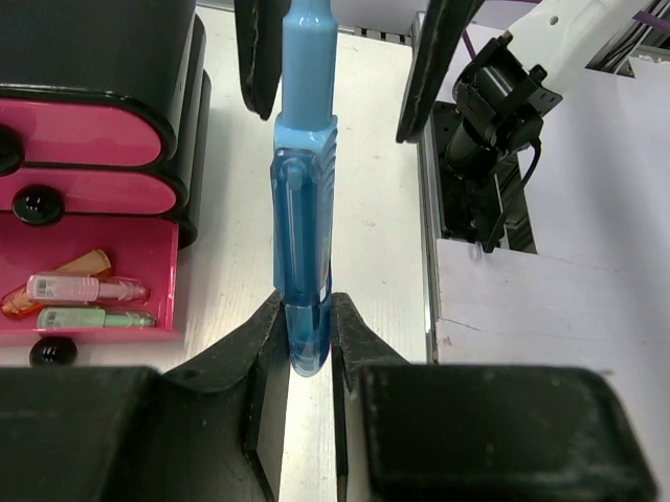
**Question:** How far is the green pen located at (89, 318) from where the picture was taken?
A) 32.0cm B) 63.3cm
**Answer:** A

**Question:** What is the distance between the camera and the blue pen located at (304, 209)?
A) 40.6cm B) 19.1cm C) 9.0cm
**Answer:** C

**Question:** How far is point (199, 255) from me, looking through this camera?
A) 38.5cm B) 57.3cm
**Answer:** A

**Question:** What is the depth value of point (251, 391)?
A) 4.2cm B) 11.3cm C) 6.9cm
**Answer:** C

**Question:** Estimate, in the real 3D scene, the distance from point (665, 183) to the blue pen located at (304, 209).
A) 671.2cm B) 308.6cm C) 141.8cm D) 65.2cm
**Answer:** D

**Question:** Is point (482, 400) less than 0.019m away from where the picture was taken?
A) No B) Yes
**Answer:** A

